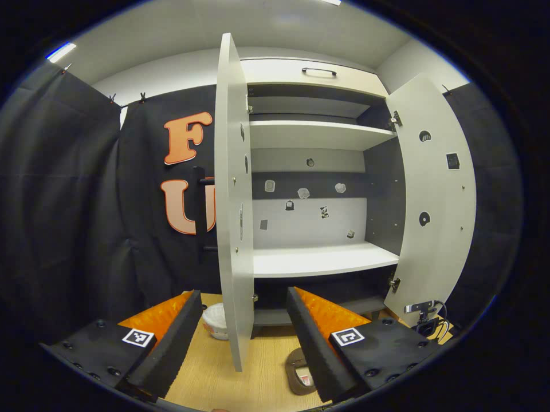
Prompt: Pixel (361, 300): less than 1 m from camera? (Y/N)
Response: Y.

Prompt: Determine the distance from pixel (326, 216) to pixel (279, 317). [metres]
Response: 0.499

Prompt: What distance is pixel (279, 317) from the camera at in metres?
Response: 0.485

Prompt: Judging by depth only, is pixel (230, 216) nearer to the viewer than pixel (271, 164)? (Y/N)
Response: Y.

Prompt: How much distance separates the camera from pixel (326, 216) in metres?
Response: 0.785

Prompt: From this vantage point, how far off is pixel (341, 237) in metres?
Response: 0.798

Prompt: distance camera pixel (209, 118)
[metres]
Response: 0.855

